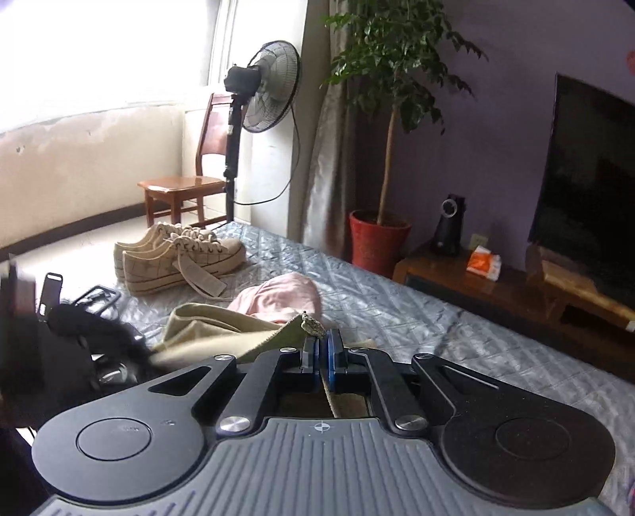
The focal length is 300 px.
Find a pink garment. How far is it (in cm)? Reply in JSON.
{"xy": [285, 296], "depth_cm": 41.6}
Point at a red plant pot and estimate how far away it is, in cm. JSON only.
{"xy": [376, 244], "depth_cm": 104.3}
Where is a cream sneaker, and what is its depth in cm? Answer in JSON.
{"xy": [153, 271], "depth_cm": 45.8}
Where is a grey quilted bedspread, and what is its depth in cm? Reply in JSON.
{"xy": [406, 321], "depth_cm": 46.7}
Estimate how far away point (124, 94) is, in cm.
150.3
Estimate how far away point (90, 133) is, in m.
1.429
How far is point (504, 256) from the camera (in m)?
1.094
